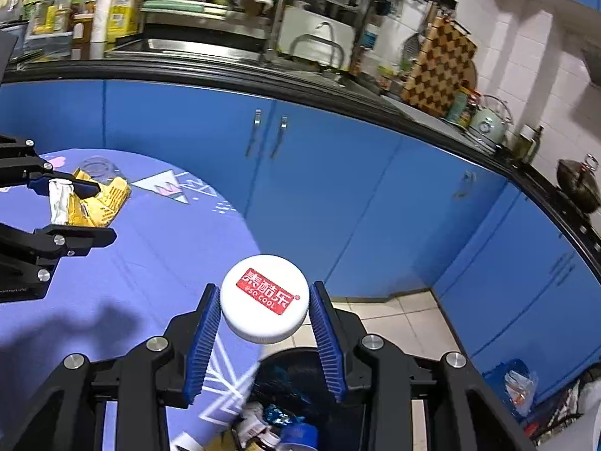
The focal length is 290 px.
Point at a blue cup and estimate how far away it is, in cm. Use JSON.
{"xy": [299, 439], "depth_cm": 39.9}
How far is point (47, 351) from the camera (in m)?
0.21
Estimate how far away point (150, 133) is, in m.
0.58
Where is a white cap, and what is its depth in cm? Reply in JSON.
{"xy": [265, 290], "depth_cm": 11.9}
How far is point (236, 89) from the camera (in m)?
0.56
